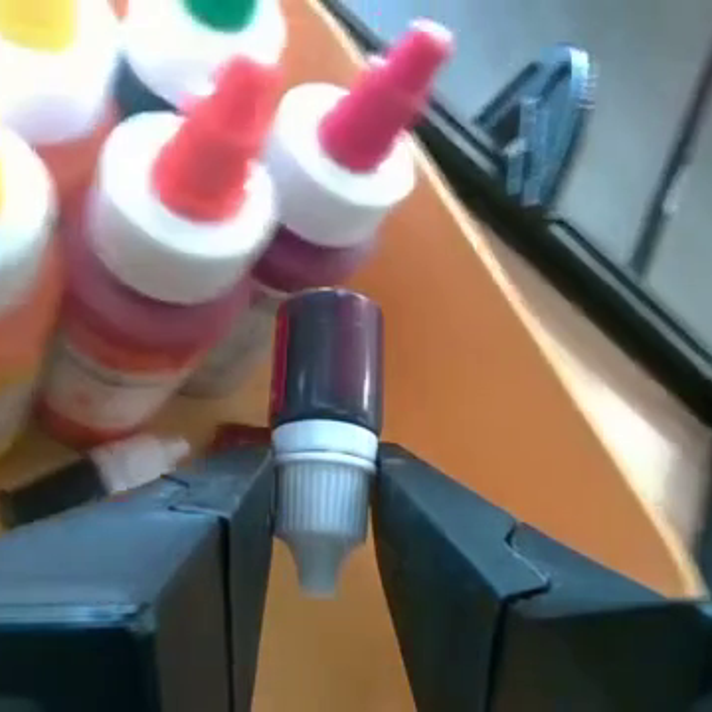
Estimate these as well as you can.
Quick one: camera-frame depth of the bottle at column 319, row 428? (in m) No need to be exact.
0.10 m.
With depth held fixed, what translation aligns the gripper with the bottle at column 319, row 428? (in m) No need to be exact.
0.00 m left; 0.01 m up.
